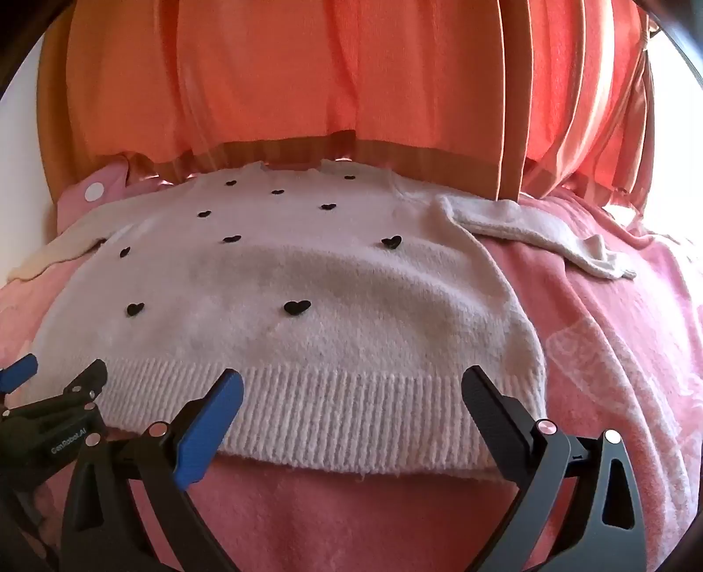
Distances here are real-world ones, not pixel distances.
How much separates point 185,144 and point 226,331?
0.495 metres

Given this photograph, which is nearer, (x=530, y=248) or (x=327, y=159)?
(x=530, y=248)

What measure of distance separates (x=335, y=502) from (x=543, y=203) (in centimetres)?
60.8

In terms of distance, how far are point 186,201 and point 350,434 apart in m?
0.451

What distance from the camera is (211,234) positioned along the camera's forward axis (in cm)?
31.9

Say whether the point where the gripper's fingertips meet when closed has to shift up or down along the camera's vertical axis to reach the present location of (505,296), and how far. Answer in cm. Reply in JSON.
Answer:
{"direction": "up", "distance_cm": 3.2}

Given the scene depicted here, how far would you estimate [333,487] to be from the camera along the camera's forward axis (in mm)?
135

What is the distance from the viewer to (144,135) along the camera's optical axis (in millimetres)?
382

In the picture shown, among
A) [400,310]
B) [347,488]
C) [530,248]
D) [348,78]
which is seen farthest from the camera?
[348,78]

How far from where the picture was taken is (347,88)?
1.312 ft

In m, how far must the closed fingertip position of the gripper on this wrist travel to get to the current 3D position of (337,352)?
0.068

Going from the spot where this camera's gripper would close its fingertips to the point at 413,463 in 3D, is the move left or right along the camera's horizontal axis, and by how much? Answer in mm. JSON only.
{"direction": "right", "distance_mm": 37}

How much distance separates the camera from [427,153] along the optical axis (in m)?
0.436

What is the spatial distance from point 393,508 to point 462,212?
14.48 inches

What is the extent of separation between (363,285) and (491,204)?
1.068 feet

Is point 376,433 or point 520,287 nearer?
point 376,433

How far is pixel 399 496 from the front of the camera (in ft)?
0.426

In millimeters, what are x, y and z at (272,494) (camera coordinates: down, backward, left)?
(124, -129, 47)

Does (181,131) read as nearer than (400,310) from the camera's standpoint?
No

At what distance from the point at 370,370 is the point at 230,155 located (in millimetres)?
540

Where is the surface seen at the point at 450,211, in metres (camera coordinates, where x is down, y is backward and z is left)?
(-0.112, -0.353, -0.142)

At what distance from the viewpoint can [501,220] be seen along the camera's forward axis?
0.363 metres

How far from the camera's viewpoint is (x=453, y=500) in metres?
0.124

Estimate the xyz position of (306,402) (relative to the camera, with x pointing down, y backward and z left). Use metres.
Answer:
(0.072, -0.167, 0.028)

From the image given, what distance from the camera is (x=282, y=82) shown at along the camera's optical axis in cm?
38.3

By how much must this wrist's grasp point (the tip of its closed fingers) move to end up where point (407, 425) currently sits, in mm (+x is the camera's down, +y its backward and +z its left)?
(46, -23, -35)

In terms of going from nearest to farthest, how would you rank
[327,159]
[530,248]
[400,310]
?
[400,310] → [530,248] → [327,159]
